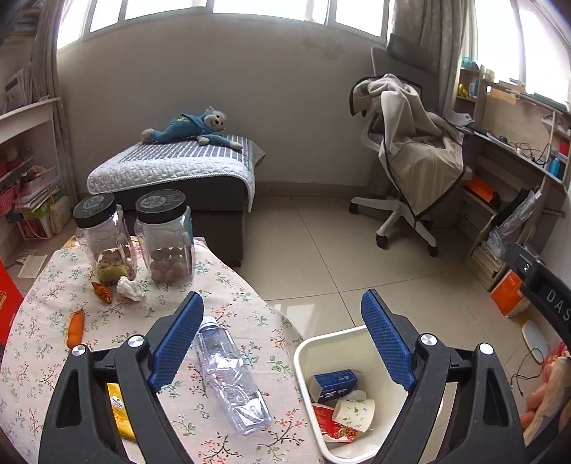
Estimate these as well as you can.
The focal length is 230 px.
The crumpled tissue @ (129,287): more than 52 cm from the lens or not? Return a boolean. false
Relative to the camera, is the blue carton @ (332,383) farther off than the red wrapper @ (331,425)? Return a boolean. true
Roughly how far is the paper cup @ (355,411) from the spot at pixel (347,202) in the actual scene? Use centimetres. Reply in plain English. Close to 121.7 cm.
